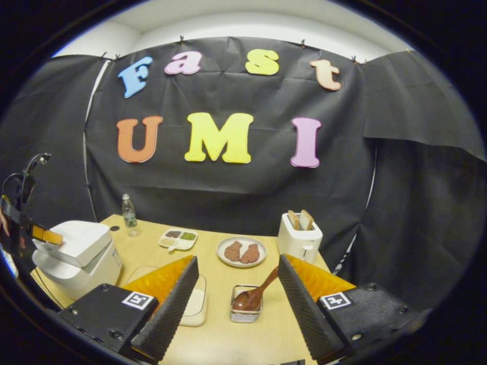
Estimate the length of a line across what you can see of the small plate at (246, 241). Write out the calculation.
Physical span: about 20.0 cm
Edges: (216, 251), (266, 251)
Apparent span = 266 - 216 = 50 px
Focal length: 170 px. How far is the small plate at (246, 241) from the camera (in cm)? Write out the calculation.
Depth = focal length * physical span / apparent span = 170 * 20.0 / 50 = 68.0 cm
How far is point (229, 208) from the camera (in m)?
0.920
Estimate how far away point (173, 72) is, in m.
0.729
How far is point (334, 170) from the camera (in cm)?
84.4
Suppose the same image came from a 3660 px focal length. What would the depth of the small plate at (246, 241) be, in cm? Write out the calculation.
Depth = focal length * physical span / apparent span = 3660 * 20.0 / 50 = 1464.0 cm
